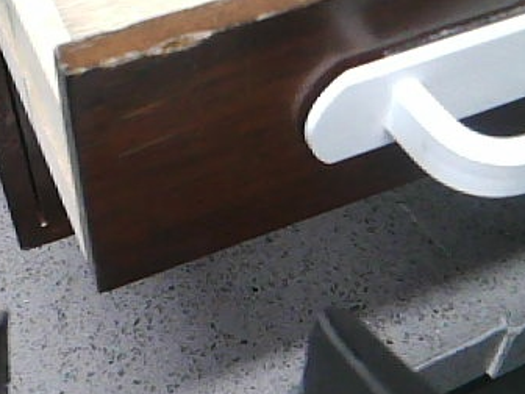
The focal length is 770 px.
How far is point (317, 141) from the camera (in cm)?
19.2
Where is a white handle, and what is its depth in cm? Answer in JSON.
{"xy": [403, 97], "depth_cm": 18.9}
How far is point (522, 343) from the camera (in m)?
0.32
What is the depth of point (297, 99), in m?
0.18
